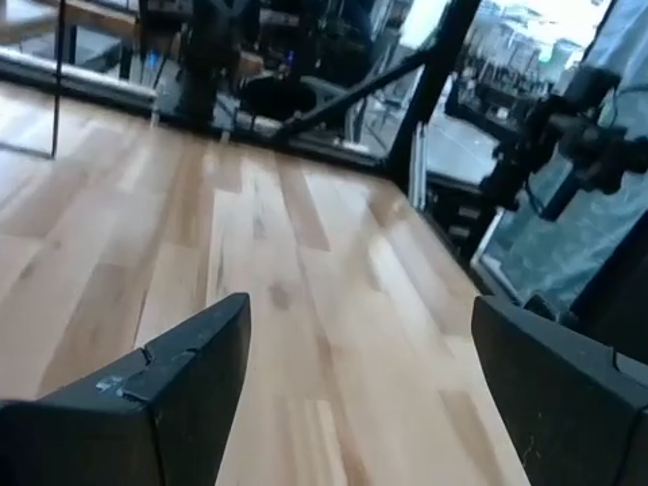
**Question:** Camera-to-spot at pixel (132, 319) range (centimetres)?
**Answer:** 31.2

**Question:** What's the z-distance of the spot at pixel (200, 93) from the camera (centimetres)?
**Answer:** 67.7

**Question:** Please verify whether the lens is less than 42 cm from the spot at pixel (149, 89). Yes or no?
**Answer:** No.

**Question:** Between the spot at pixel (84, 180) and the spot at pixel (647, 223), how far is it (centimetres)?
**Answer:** 228.3

